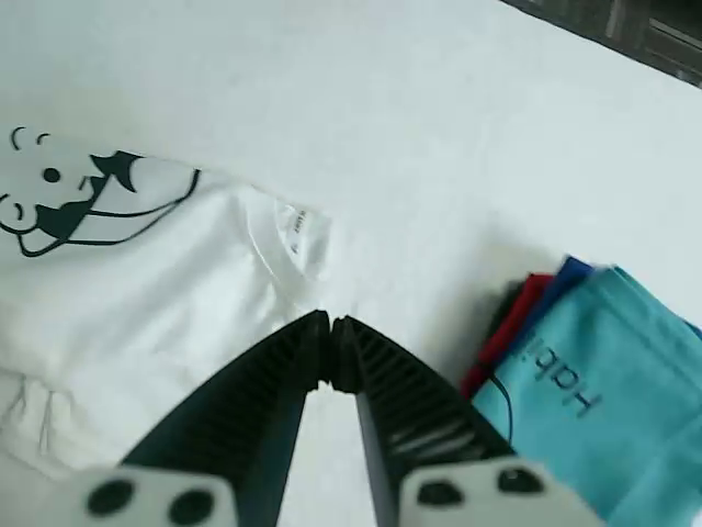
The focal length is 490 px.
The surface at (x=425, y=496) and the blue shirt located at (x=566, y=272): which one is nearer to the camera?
surface at (x=425, y=496)

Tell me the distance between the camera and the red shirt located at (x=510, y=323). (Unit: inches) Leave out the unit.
12.4

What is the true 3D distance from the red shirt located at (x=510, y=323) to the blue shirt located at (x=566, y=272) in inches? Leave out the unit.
1.8

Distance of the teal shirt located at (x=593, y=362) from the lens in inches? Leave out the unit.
11.1

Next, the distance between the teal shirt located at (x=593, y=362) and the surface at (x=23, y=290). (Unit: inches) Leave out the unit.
13.3

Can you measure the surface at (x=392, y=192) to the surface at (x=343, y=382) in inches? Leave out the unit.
9.4

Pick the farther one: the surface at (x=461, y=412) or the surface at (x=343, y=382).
surface at (x=343, y=382)

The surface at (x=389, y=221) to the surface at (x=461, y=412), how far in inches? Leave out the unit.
10.1

